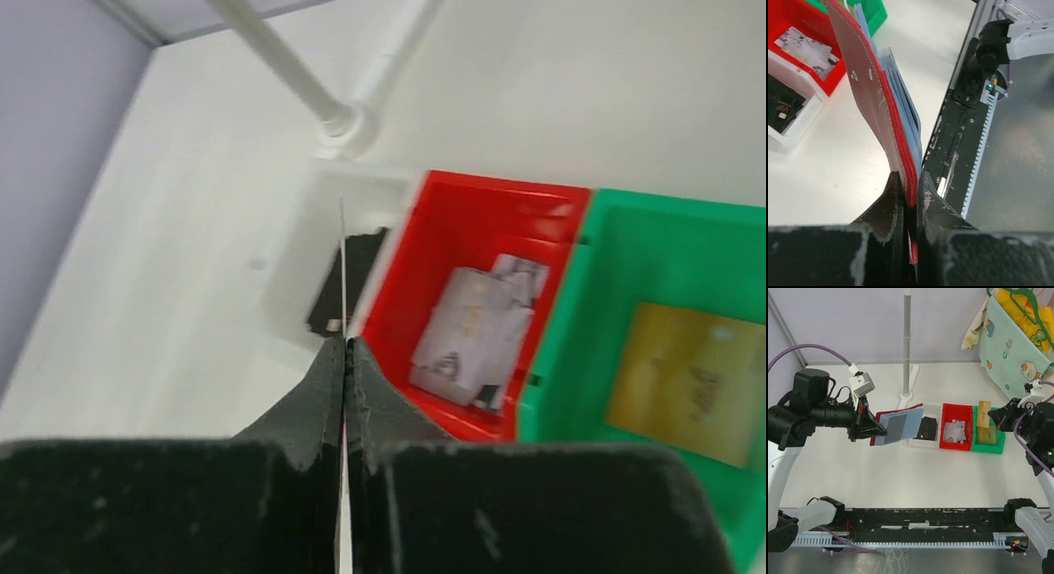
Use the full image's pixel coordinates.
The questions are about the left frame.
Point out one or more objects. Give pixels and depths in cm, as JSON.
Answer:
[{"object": "green bin", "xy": [683, 239], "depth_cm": 31.6}, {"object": "gold card", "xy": [693, 380], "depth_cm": 32.6}]

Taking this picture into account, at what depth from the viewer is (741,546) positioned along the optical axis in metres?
0.250

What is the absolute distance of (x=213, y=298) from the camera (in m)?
0.577

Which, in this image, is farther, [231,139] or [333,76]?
[231,139]

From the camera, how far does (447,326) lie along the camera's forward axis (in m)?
0.408

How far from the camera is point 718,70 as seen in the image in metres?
0.390

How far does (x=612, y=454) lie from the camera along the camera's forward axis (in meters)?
0.035

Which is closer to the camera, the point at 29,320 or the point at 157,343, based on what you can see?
the point at 157,343

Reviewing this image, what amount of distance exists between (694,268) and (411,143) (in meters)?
0.273

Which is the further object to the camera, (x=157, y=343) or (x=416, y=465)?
(x=157, y=343)

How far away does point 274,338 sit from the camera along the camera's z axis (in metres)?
0.450

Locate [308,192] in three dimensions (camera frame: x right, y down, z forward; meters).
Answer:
(-0.065, -0.083, 0.449)

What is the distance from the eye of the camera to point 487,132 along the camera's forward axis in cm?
47.0

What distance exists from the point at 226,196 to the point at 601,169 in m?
0.424

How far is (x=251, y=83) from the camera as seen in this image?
0.685 meters

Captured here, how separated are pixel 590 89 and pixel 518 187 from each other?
0.508 ft

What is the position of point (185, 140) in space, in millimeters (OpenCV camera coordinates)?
(-284, -210, 722)

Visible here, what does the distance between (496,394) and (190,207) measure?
0.471 meters
